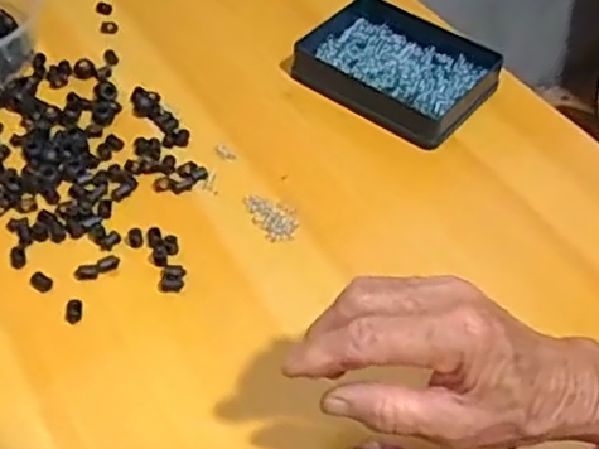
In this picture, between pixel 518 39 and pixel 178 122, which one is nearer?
pixel 178 122

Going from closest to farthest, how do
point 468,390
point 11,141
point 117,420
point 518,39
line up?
point 468,390 → point 117,420 → point 11,141 → point 518,39

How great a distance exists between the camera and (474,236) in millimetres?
565

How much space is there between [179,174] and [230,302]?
0.402 ft

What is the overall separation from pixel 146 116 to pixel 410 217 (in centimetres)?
22.9

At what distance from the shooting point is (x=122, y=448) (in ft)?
1.444

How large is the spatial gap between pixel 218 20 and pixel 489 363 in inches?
19.65

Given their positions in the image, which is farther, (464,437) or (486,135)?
(486,135)

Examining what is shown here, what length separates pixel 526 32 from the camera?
1.498 meters

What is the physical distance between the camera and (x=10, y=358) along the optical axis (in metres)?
0.474

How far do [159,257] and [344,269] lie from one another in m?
0.129

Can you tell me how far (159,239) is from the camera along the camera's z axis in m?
0.527

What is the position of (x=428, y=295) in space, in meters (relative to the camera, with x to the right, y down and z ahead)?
(0.059, 0.033, 0.350)

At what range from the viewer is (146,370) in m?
0.469

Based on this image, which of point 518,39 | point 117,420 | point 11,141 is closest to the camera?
point 117,420

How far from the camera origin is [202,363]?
471mm

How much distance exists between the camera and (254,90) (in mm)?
651

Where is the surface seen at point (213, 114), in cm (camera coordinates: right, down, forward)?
(-7.2, -9.2, 62.5)

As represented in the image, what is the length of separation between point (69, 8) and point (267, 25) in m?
0.188

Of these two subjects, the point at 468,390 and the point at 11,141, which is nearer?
the point at 468,390

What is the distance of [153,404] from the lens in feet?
1.494

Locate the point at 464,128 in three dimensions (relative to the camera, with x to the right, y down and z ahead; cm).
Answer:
(13.1, -7.7, 60.6)

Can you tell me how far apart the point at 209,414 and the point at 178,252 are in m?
0.121
